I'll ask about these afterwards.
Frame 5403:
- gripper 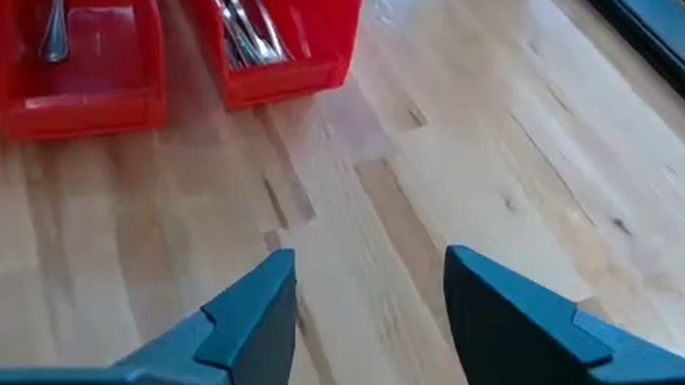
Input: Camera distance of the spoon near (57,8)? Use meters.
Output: Around 0.371 meters.
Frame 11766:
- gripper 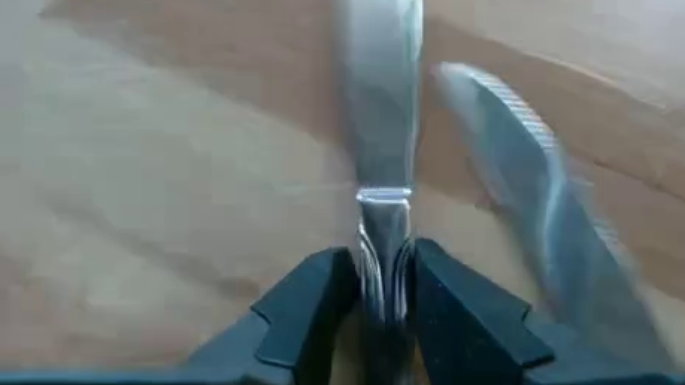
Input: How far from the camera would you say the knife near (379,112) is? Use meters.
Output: Around 0.110 meters.
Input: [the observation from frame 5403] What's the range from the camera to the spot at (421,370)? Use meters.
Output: Around 0.306 meters.
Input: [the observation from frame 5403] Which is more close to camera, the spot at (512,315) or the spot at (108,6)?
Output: The spot at (512,315).
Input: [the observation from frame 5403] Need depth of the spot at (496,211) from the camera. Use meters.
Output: Around 0.389 meters.
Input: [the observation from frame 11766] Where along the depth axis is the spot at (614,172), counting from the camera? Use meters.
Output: Around 0.110 meters.
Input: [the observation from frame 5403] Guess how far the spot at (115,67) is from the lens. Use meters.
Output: Around 0.374 meters.
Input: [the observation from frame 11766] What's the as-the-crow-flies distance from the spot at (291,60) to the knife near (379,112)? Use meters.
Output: Around 0.025 meters.
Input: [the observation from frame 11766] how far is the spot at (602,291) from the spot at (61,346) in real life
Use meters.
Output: Around 0.113 meters.
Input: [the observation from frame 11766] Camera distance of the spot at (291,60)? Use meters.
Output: Around 0.116 meters.
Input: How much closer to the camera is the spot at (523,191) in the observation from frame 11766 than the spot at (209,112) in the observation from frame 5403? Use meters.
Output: 0.271 meters.
